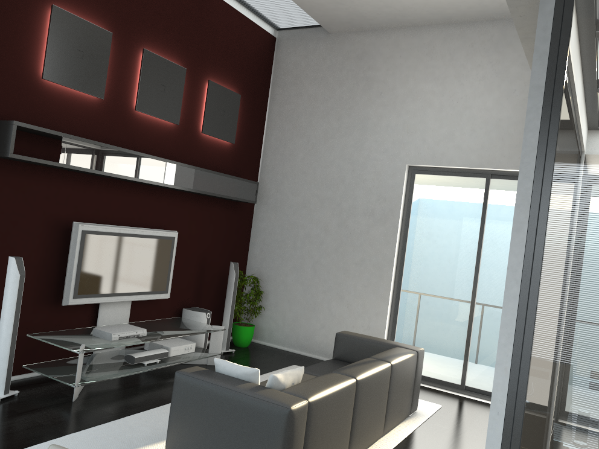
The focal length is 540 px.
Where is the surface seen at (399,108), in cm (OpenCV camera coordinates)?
(130, -150, 695)

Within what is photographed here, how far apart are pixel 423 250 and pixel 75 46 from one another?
4531 mm

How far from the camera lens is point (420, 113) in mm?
6809

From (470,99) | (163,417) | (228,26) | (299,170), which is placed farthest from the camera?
(299,170)

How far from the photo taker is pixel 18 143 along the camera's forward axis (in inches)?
185

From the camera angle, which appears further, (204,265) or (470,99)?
(204,265)

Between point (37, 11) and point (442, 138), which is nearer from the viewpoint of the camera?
point (37, 11)

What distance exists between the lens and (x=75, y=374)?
15.9 ft

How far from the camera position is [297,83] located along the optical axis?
7743 mm

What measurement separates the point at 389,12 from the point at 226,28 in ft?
6.90

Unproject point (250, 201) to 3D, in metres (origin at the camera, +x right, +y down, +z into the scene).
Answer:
(-0.67, -0.32, 7.32)

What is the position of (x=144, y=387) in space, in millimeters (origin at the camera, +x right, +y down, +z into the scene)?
(-1500, 1569, 5160)

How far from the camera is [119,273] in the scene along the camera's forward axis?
18.4 ft

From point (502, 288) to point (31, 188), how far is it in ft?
16.9

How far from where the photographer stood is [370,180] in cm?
708

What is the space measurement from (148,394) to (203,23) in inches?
173

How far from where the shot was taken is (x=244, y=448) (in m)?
3.22

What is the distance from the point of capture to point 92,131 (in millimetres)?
5351

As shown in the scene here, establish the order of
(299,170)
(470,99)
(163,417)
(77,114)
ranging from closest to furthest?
1. (163,417)
2. (77,114)
3. (470,99)
4. (299,170)

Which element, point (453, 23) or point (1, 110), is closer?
point (1, 110)

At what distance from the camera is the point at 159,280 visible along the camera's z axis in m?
6.12

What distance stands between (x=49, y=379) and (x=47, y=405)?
71 cm

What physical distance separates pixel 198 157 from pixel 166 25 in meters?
1.59
